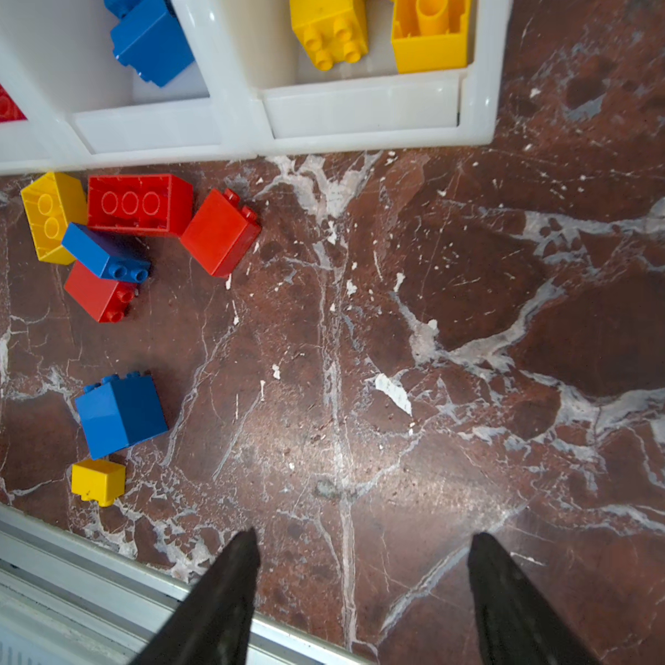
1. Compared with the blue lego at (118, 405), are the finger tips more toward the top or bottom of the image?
bottom
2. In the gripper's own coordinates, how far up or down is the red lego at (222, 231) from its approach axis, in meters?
up by 0.038 meters
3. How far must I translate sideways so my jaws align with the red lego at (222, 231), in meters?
left by 0.077 meters
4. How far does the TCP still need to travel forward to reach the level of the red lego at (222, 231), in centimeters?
16.2 centimeters
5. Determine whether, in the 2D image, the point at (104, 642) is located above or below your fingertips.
below
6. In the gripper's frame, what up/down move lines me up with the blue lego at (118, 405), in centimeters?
down by 5.2 centimeters
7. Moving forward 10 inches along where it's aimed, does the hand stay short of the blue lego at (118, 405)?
no
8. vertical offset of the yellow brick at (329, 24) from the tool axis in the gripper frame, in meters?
up by 0.132 meters
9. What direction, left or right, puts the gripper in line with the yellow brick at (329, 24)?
left
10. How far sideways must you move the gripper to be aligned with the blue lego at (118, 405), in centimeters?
left by 14.4 centimeters
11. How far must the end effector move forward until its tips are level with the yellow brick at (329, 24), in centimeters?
16.6 centimeters
